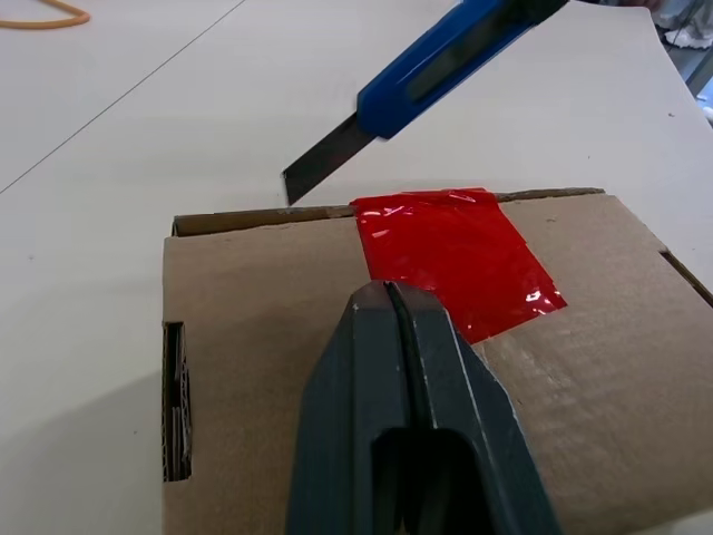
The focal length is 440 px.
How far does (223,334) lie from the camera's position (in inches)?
3.96

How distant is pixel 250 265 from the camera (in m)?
0.114

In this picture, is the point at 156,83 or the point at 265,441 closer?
the point at 265,441

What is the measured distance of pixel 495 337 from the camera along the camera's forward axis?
0.360 ft

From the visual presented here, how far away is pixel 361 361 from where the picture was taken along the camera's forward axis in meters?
0.065

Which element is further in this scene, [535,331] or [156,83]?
[156,83]

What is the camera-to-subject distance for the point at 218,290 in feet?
0.358

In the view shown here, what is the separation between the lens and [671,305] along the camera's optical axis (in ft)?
0.419

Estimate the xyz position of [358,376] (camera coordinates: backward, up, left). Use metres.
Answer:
(-0.063, -0.015, 0.000)

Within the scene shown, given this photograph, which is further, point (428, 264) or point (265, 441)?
point (428, 264)

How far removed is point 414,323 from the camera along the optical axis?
7.0cm

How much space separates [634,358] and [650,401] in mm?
12

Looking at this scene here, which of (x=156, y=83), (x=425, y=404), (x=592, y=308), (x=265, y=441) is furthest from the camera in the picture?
(x=156, y=83)

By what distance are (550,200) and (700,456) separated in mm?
89

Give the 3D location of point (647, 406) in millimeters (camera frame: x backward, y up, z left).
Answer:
(-103, -33, -70)

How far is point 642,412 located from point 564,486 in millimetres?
31

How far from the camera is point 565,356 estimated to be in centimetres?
11.0

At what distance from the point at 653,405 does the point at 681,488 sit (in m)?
0.019

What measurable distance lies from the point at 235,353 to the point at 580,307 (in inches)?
3.70

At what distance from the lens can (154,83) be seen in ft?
1.054

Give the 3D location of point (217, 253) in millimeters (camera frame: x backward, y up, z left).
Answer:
(-115, 4, 36)

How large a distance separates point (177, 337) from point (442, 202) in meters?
0.088

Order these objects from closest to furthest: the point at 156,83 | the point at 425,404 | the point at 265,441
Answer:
the point at 425,404 → the point at 265,441 → the point at 156,83
